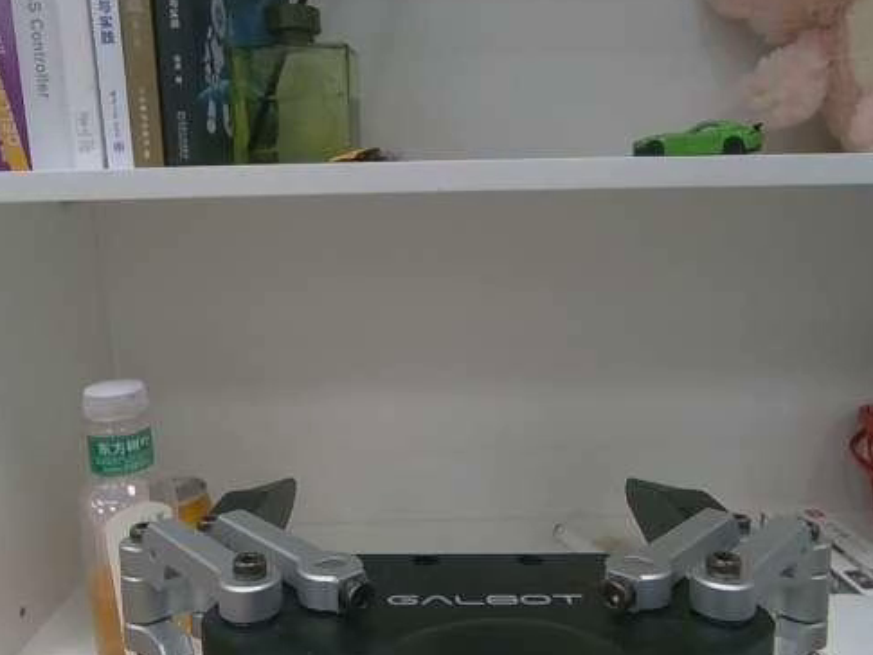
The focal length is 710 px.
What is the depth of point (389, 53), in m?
0.630
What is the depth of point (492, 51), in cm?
63.0
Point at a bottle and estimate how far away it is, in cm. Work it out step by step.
Location: (297, 96)
Endpoints: (233, 85), (356, 81)
Size in the image = √((356 − 233)² + (85 − 81)²) = 123 px
Physical size ≈ 9.0 cm
Distance from the camera = focal length × physical size ÷ size in the image = 710 × 9.0 ÷ 123 = 52.0 cm
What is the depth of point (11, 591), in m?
0.513
